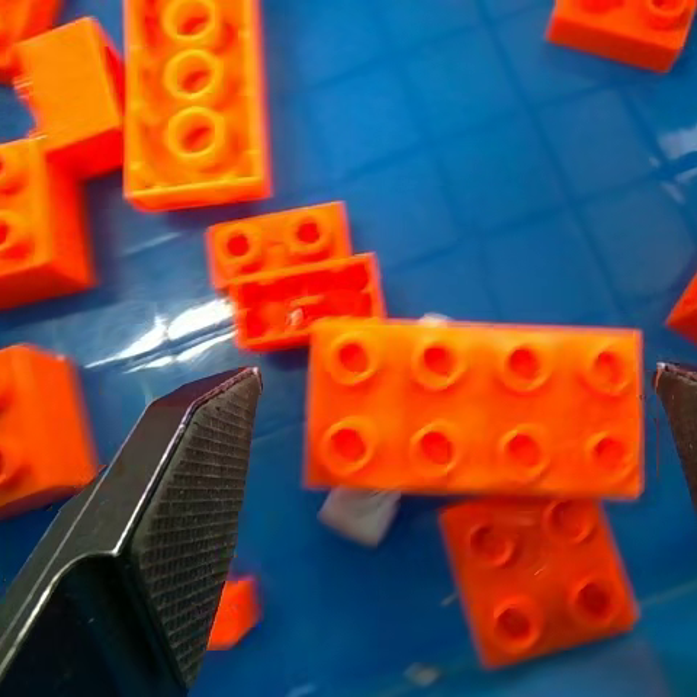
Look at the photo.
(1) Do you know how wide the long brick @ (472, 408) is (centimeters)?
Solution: About 3.0 cm
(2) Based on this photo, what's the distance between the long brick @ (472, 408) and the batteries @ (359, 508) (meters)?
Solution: About 0.031 m
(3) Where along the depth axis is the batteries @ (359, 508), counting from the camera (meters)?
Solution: About 0.113 m
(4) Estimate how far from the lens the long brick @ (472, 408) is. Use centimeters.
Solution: About 10.3 cm
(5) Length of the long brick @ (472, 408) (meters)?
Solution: About 0.061 m
